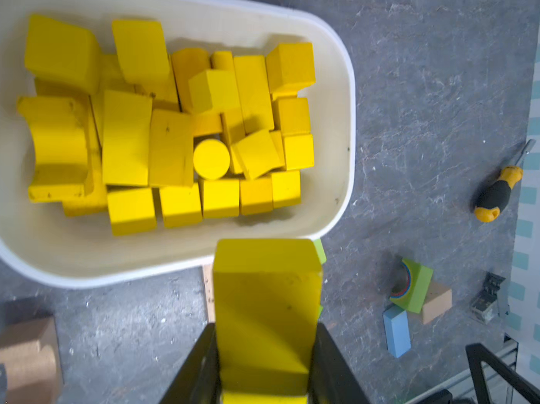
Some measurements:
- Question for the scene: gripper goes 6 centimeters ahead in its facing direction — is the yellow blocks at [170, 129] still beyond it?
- Yes
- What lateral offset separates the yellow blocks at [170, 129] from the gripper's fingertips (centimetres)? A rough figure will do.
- Left: 7 centimeters
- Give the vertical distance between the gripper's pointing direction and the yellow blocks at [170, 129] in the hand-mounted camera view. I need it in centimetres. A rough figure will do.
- Up: 4 centimeters
